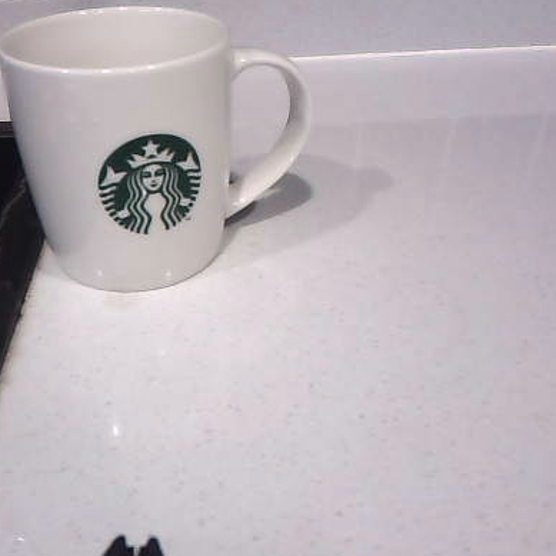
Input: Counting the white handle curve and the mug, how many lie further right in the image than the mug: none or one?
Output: one
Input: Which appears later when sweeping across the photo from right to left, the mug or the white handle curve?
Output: the mug
